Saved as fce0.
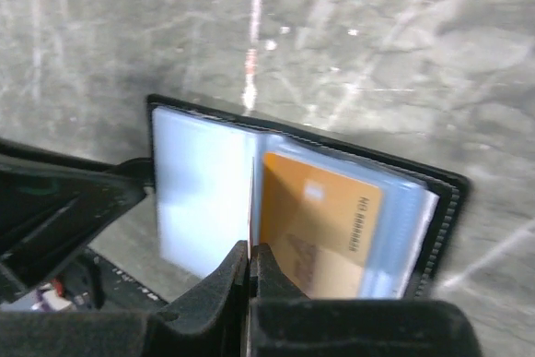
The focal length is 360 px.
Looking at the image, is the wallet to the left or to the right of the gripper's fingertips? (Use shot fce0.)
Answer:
Right
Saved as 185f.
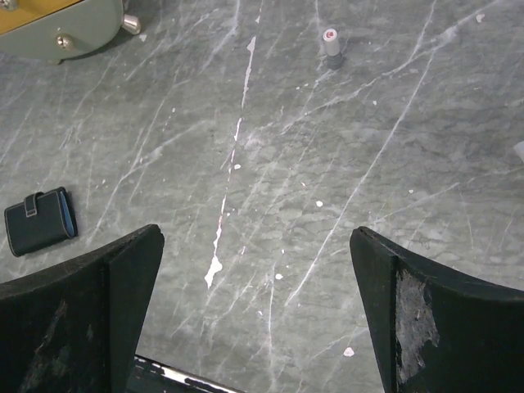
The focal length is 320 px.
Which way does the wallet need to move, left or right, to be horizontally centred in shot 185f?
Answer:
Right
